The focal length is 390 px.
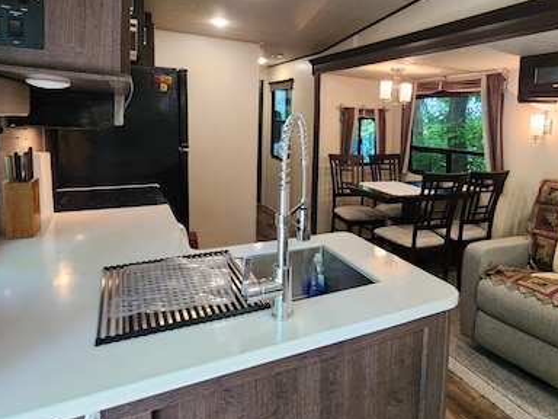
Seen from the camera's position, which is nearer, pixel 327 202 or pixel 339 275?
pixel 339 275

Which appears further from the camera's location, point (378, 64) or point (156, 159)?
point (378, 64)

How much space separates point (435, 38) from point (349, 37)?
4.69 ft

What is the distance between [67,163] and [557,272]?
3.32 m

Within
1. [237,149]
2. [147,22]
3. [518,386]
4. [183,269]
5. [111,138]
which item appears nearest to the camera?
[183,269]

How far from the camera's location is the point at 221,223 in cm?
449

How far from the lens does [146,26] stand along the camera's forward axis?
315 cm

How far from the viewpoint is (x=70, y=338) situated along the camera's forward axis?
3.41 ft

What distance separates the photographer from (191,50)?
4.14 m

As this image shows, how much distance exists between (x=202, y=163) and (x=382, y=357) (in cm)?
347

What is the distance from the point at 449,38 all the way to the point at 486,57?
63 cm

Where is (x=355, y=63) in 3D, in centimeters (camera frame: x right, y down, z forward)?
(78, -148, 368)

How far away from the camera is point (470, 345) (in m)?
2.64

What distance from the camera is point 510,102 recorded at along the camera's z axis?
335 cm

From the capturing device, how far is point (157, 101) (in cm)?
268

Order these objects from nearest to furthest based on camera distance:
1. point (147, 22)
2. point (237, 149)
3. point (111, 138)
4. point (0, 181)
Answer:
point (0, 181) → point (111, 138) → point (147, 22) → point (237, 149)

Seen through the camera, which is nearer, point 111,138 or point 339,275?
point 339,275

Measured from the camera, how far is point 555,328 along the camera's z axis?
1968mm

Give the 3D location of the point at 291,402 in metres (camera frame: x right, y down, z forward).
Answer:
(0.05, 0.48, 1.08)

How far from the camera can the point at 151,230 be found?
1.94 metres

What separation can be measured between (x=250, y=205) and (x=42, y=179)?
102 inches

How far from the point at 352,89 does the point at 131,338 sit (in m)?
4.46

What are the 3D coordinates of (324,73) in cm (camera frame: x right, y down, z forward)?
(57, -166, 450)
